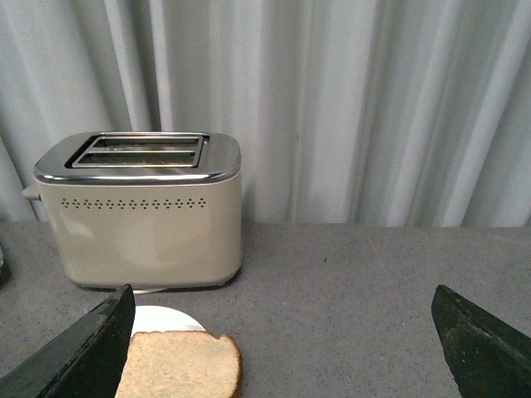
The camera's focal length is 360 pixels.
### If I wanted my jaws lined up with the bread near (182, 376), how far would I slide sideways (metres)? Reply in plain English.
Roughly 0.073 metres left for the bread near (182, 376).

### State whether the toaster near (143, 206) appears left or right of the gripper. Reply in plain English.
That's left.

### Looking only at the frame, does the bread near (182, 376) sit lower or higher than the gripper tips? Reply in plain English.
The bread near (182, 376) is lower in the frame.

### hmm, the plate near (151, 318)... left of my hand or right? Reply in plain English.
Left!

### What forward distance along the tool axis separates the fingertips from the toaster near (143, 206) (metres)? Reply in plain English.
0.296 metres in the pointing direction.

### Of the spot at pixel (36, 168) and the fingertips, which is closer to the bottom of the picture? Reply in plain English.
The fingertips are nearer the bottom of the picture than the spot at pixel (36, 168).

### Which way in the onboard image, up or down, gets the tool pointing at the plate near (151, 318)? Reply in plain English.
Down, in the camera frame.

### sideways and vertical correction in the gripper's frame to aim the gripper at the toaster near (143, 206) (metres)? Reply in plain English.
It's 0.130 metres left and 0.136 metres down in the gripper's frame.

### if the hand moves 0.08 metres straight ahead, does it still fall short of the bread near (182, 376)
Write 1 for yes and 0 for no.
1

